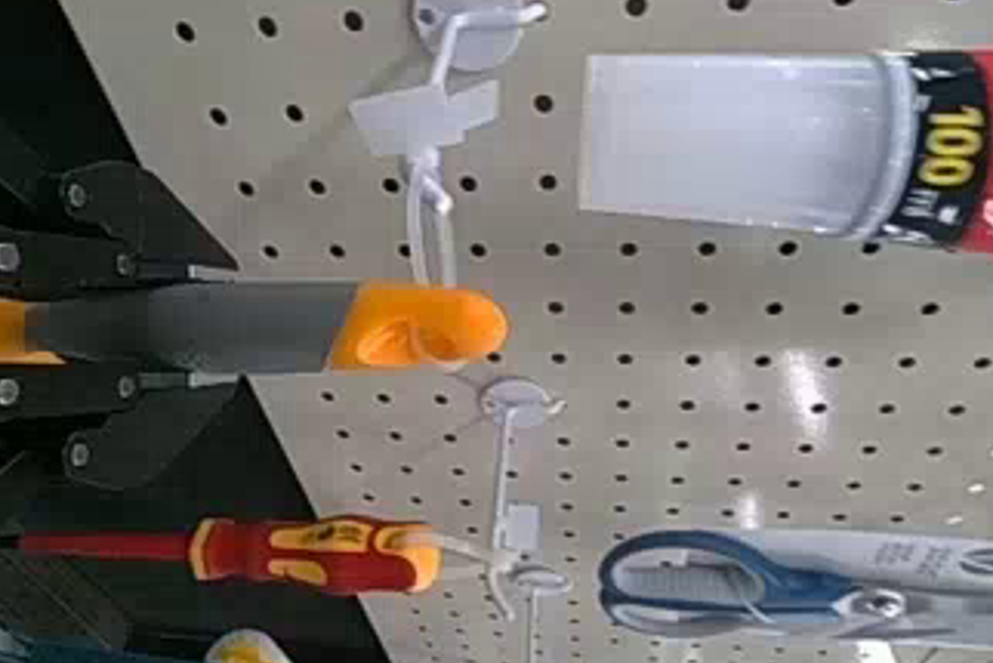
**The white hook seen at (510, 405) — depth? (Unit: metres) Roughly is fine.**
Approximately 0.31 metres.

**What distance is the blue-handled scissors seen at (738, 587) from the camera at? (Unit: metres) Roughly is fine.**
Close to 0.24 metres.

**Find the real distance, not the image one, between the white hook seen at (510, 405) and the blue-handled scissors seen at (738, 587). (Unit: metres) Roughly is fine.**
approx 0.12 metres

